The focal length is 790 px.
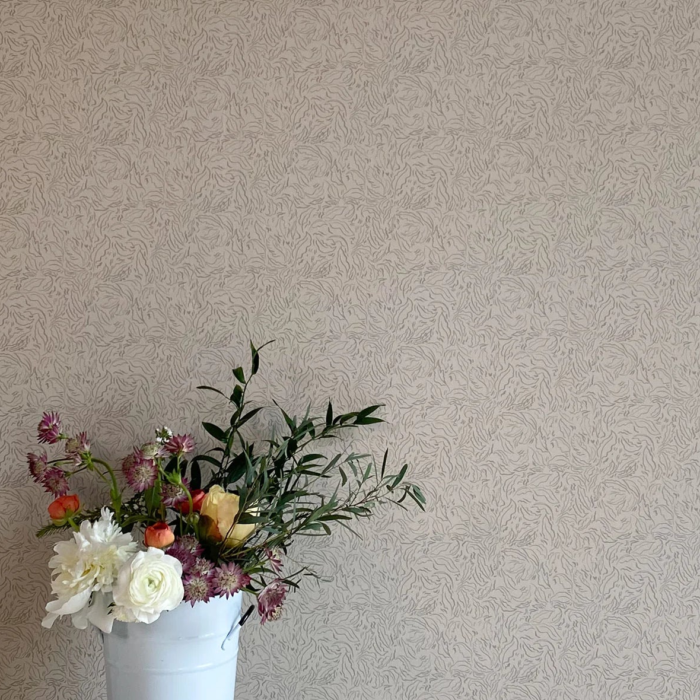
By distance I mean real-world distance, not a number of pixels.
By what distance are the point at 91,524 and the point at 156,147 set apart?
550 mm

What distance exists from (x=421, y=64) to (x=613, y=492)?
69 centimetres

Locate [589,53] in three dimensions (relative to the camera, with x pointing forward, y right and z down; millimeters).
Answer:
(1152, 350, -433)

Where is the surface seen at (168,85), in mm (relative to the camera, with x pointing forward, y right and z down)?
(1157, -267, -389)

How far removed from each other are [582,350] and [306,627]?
580 mm

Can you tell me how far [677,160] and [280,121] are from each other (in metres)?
0.58

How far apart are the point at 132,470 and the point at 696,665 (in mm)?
867

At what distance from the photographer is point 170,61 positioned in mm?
1156

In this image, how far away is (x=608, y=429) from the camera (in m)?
1.17

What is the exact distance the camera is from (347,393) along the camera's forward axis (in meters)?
1.17

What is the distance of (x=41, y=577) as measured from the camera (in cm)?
117

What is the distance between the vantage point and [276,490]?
3.46ft

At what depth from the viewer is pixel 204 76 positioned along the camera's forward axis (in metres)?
1.16

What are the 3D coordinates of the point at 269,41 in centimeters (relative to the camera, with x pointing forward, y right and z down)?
(115, -12, -45)

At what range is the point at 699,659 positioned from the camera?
117 centimetres

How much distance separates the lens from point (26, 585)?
46.1 inches

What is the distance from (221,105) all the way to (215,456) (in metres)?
0.52

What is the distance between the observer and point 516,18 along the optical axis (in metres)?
1.15
